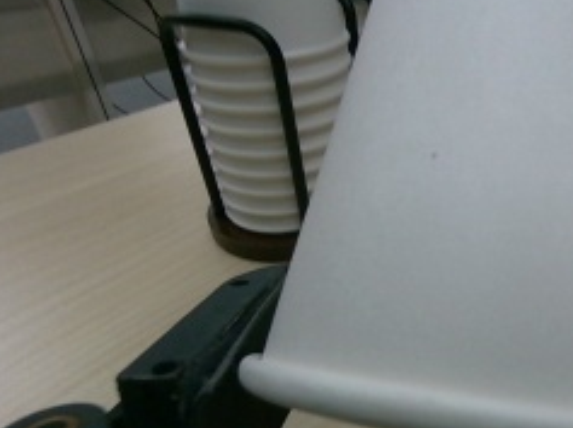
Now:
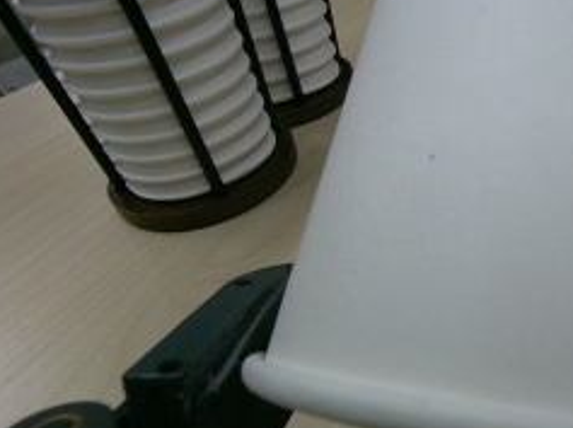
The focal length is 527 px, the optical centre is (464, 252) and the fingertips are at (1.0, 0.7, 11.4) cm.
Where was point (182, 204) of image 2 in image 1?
[273, 238]
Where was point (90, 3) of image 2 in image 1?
[245, 57]
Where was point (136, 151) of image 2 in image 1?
[244, 184]
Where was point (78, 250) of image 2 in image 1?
[171, 263]
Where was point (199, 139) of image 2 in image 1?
[303, 182]
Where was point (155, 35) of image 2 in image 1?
[291, 89]
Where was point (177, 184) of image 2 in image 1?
[273, 219]
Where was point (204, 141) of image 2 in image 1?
[307, 185]
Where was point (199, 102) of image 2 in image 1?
[312, 151]
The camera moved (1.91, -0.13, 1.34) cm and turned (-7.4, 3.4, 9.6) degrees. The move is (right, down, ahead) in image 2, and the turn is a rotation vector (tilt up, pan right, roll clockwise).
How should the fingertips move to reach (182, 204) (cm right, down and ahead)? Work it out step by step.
In image 1: (273, 238)
Lens distortion: small
Without the rotation = (273, 238) rotated by (7.4, -3.4, -9.6) degrees = (230, 204)
Parallax in x = 230 - 182 = 48 px
Pixels from centre = 230 - 464 = -234 px
Depth = (focal length * move right - pixels from centre * move ahead) / parallax = (527 * 1.91 - (-234) * 1.34) / 48 = (1006.57 - (-313.56)) / 48 = 1320.13 / 48 = 27.5 cm
Right of the camera = (x - centre x) * depth / focal length = (182 - 464) * 27.5 / 527 = -14.7 cm
Down from the camera = (y - centre y) * depth / focal length = (204 - 252) * 27.5 / 527 = -2.5 cm
Offset = (right, down, depth) - fingertips = (-14.7, -2.5, 27.5) - (1.0, 0.7, 11.4) = (-15.7, -3.2, 16.1) cm
Would the fingertips close on that exact spot? no
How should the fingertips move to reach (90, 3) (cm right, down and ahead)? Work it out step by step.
In image 1: (245, 57)
Lens distortion: small
Without the rotation = (245, 57) rotated by (7.4, -3.4, -9.6) degrees = (156, 15)
Parallax in x = 156 - 90 = 66 px
Pixels from centre = 156 - 464 = -308 px
Depth = (focal length * move right - pixels from centre * move ahead) / parallax = (527 * 1.91 - (-308) * 1.34) / 66 = (1006.57 - (-412.72)) / 66 = 1419.29 / 66 = 21.5 cm
Right of the camera: about -15.5 cm
Down from the camera: about -10.3 cm
Offset = (right, down, depth) - fingertips = (-15.5, -10.3, 21.5) - (1.0, 0.7, 11.4) = (-16.5, -11.0, 10.1) cm
Would the fingertips close on that exact spot? no
